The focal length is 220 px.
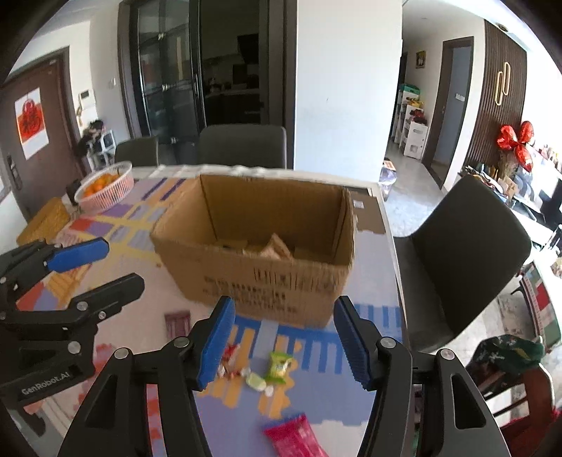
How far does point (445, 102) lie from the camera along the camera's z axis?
2.009 metres

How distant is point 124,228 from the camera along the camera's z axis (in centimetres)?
46.3

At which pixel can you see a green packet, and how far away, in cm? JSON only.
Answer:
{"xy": [279, 366], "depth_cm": 24.7}

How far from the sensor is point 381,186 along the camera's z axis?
175.7cm

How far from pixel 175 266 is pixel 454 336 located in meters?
0.732

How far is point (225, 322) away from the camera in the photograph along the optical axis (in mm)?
99

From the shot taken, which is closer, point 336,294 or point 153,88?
point 336,294

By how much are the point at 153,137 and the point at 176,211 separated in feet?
2.489

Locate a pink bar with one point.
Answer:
[295, 436]

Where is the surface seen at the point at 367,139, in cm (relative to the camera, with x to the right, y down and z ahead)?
(52.7, -65.3, 119.4)

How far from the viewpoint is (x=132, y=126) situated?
143.4cm

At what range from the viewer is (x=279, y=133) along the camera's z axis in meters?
0.715

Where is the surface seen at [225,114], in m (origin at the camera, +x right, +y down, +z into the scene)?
(-0.968, -2.100, 3.045)

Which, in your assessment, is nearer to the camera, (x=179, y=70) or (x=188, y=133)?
(x=179, y=70)

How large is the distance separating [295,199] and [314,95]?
111.8 cm

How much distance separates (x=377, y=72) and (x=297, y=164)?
835 millimetres

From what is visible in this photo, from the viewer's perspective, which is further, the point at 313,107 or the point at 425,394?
the point at 313,107

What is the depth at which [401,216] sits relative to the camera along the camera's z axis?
175.6cm

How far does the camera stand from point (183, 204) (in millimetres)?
292

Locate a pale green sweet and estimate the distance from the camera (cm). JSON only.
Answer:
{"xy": [255, 380], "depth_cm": 23.6}
